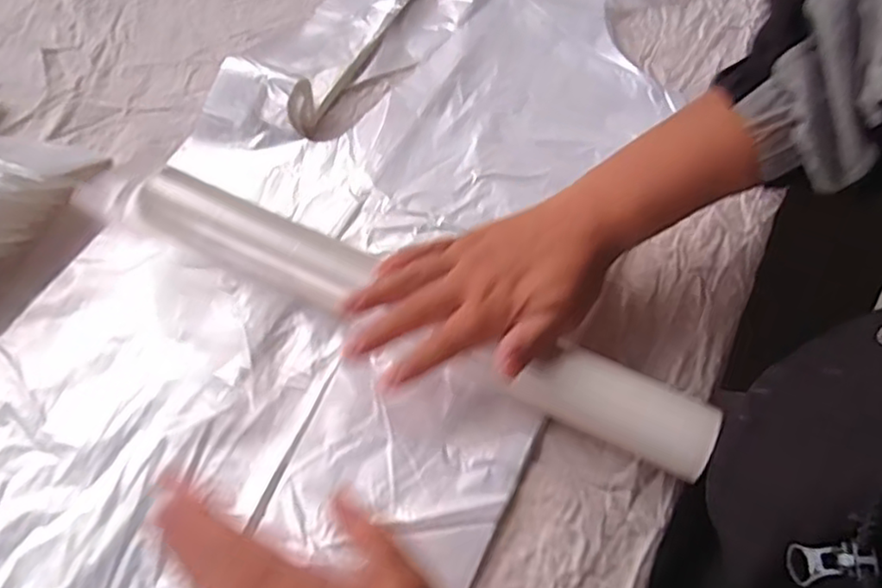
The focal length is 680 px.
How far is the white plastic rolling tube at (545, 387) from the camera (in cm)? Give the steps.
Edges: (141, 185), (714, 451)
Actual size ≈ 36.8 cm
Apparent size = √((714 - 141)² + (451 - 185)²) = 632 px
Depth = focal length · actual size / apparent size = 680 · 36.8 / 632 = 39.6 cm
